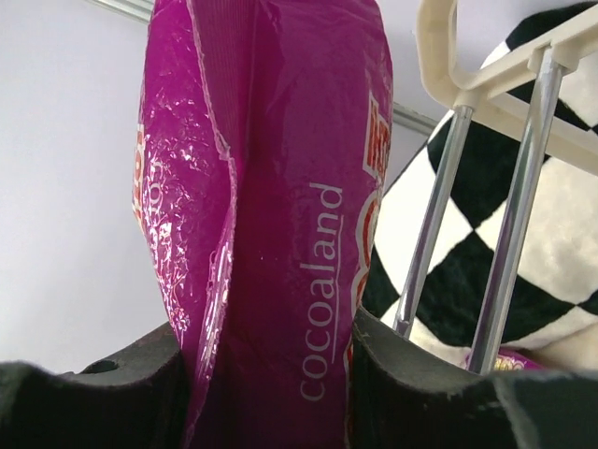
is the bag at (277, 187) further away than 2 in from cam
yes
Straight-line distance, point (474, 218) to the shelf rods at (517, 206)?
approximately 13.2 in
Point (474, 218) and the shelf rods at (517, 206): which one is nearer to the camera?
the shelf rods at (517, 206)
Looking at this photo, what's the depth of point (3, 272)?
approximately 28.5 in
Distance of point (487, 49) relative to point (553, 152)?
approximately 16.5 in
